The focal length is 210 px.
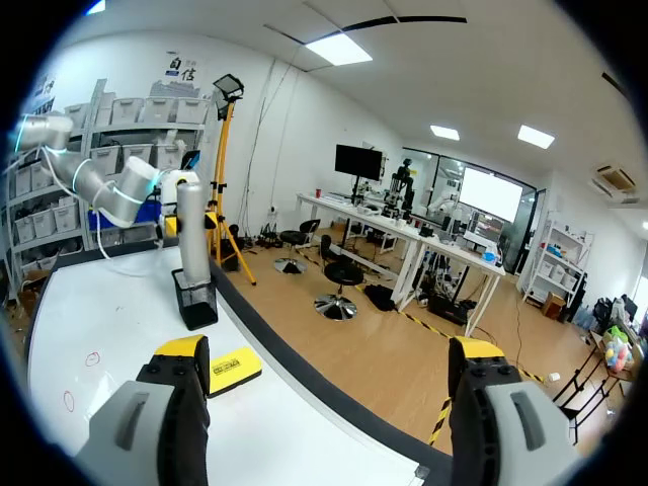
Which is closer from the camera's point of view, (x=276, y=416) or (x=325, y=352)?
(x=276, y=416)

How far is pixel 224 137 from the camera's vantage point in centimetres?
141.3

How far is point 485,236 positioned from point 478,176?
563 mm

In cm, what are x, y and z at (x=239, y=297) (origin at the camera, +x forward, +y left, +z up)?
(47.9, 21.9, -12.0)

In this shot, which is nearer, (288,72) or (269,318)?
(269,318)

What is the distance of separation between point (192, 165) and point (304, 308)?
1.659m

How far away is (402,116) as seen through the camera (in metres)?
3.615

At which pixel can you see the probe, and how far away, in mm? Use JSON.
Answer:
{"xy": [189, 236], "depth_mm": 300}

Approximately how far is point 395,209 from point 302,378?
2927 millimetres

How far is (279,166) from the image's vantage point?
9.194 ft

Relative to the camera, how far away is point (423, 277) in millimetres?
2495

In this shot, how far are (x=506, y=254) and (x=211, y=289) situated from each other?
6.286 meters

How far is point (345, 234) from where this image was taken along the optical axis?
305.7cm

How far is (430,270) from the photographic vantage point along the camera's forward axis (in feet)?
8.328

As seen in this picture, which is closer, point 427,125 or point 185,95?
point 185,95

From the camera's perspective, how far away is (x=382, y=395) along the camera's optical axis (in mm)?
1025

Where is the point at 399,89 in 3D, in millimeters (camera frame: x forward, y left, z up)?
(2520, -1094, 2466)

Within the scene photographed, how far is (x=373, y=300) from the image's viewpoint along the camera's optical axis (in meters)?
2.026
